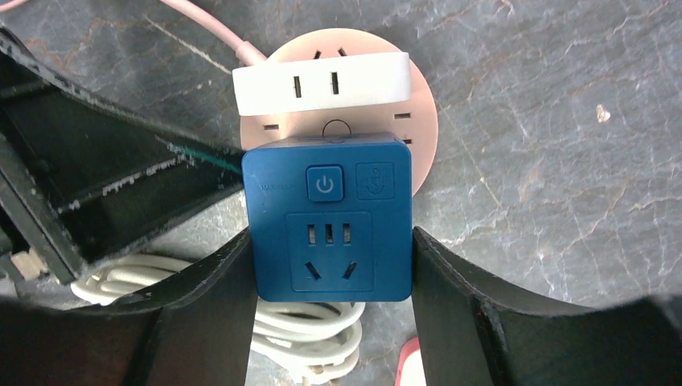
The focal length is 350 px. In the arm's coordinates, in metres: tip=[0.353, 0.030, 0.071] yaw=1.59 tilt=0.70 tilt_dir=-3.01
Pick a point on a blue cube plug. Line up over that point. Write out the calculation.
Blue cube plug: pixel (327, 185)
Where the gripper would land: (335, 233)
Error right in the picture ≈ 0.000 m
Error up in the picture ≈ 0.025 m
Picture right, in the arm's axes = (cos(yaw), sin(yaw)) = (cos(1.59), sin(1.59)) = (-0.019, 1.000)
Picture up, in the arm's axes = (-sin(yaw), cos(yaw)) = (-1.000, -0.019)
Move = error right * picture right + error up * picture up = 0.000 * (-0.019, 1.000) + 0.025 * (-1.000, -0.019) = (-0.025, 0.000) m
Goal = tip + move = (0.353, 0.030) + (-0.025, 0.000) = (0.328, 0.030) m
Distance to move = sqrt((-0.025)^2 + 0.000^2) = 0.025 m
Lined up before the move (within 0.02 m)? 0.025 >= 0.02, so no
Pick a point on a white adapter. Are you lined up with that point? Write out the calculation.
White adapter: pixel (354, 80)
Where the gripper would land: (335, 233)
Error right in the picture ≈ 0.008 m
Error up in the picture ≈ 0.063 m
Picture right, in the arm's axes = (cos(yaw), sin(yaw)) = (cos(1.59), sin(1.59)) = (-0.019, 1.000)
Picture up, in the arm's axes = (-sin(yaw), cos(yaw)) = (-1.000, -0.019)
Move = error right * picture right + error up * picture up = 0.008 * (-0.019, 1.000) + 0.063 * (-1.000, -0.019) = (-0.063, 0.007) m
Goal = tip + move = (0.353, 0.030) + (-0.063, 0.007) = (0.290, 0.037) m
Distance to move = sqrt((-0.063)^2 + 0.007^2) = 0.063 m
Lined up (within 0.02 m)? 0.063 >= 0.02, so no
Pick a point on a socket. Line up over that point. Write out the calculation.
Socket: pixel (405, 118)
Where the gripper would land: (335, 233)
Error right in the picture ≈ 0.032 m
Error up in the picture ≈ 0.049 m
Picture right, in the arm's axes = (cos(yaw), sin(yaw)) = (cos(1.59), sin(1.59)) = (-0.019, 1.000)
Picture up, in the arm's axes = (-sin(yaw), cos(yaw)) = (-1.000, -0.019)
Move = error right * picture right + error up * picture up = 0.032 * (-0.019, 1.000) + 0.049 * (-1.000, -0.019) = (-0.050, 0.031) m
Goal = tip + move = (0.353, 0.030) + (-0.050, 0.031) = (0.303, 0.061) m
Distance to move = sqrt((-0.050)^2 + 0.031^2) = 0.059 m
Lined up before the move (within 0.02 m)? 0.059 >= 0.02, so no
